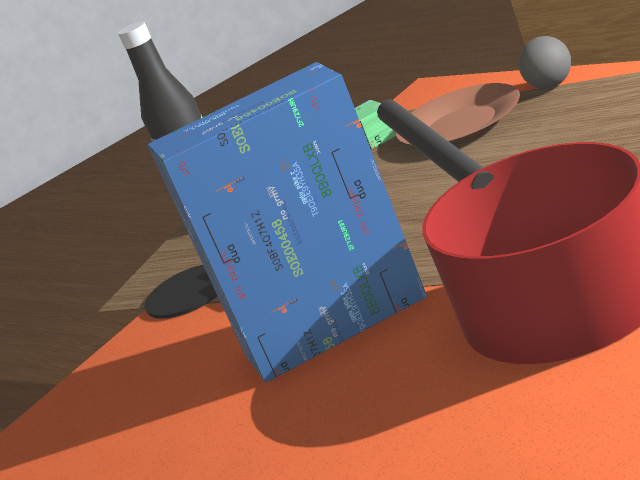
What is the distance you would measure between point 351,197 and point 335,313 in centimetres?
10.0

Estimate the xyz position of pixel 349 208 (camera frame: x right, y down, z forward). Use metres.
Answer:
(0.024, -0.026, 1.039)

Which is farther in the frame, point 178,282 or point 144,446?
point 178,282

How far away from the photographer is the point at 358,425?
0.957 metres

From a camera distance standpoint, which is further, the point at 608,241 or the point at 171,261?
the point at 171,261

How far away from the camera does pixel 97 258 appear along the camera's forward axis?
3.643 metres

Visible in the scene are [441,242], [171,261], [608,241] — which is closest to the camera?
[608,241]

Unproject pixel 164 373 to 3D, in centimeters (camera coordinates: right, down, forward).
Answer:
(-13.9, 11.9, 114.4)

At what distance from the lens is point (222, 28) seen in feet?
15.412

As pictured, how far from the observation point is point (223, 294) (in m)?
1.033

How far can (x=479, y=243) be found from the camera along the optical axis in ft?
3.449

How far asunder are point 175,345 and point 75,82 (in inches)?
133.67

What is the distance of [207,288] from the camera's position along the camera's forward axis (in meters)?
1.256

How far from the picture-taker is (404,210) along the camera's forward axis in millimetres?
1257

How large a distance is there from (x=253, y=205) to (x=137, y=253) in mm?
2597

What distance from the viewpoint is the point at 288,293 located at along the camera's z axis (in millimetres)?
1043

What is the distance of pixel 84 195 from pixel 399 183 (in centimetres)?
297.9
